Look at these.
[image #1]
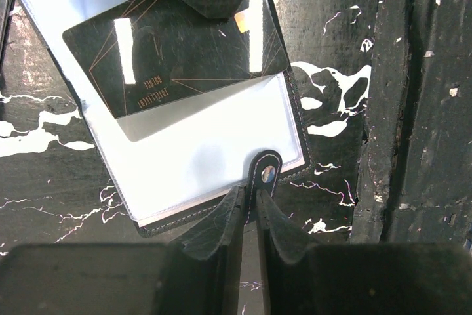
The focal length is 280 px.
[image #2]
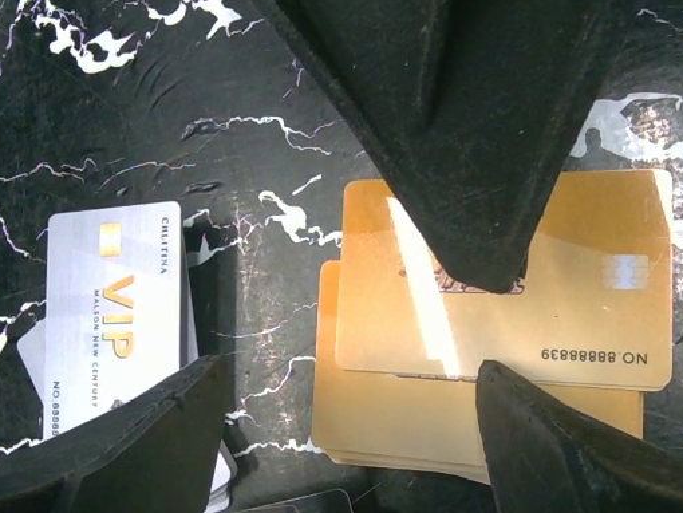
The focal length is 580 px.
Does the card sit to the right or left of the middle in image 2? Left.
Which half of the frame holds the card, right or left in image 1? Left.
